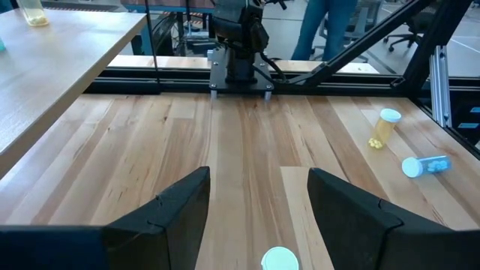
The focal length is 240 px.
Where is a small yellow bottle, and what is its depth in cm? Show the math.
Location: (391, 116)
Endpoints: (374, 147), (393, 110)
Size in the image = sqrt((393 - 374)^2 + (147 - 110)^2) = 42 px
Real size: about 6.5 cm
Distance from the camera = focal length * real size / size in the image = 240 * 6.5 / 42 = 37.1 cm
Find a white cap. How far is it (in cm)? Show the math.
Location: (279, 259)
Endpoints: (262, 258), (296, 258)
Size in the image = 296 - 262 = 34 px
Real size: about 2.5 cm
Distance from the camera = focal length * real size / size in the image = 240 * 2.5 / 34 = 17.6 cm
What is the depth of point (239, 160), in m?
0.345
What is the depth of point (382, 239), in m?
0.061
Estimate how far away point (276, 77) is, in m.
0.522
